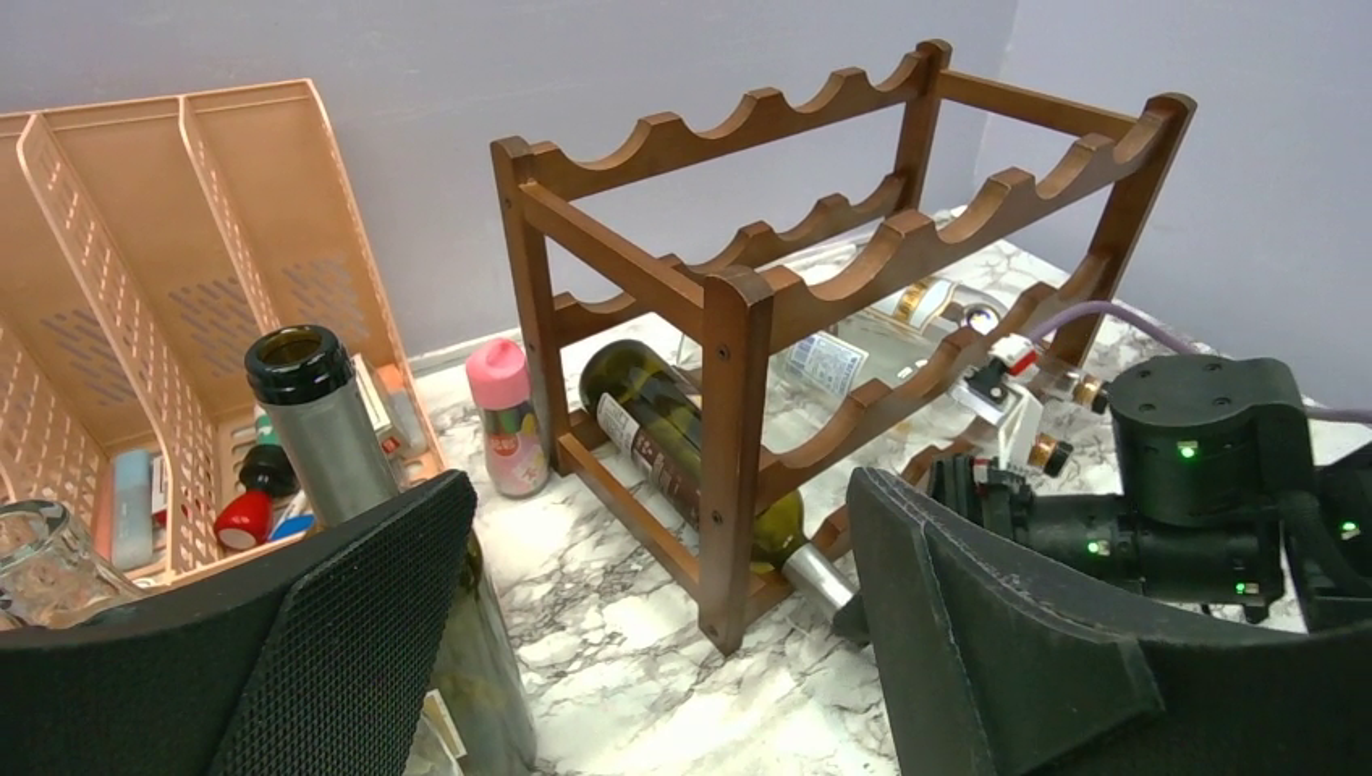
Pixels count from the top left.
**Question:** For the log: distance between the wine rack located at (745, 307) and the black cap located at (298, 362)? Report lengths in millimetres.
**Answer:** 161 millimetres

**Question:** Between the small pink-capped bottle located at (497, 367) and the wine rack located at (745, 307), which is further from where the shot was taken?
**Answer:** The small pink-capped bottle

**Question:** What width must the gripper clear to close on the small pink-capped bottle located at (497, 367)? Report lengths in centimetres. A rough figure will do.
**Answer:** 4 centimetres

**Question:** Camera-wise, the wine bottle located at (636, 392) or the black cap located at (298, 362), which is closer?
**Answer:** The black cap

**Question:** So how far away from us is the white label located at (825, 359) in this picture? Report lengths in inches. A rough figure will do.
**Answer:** 23 inches

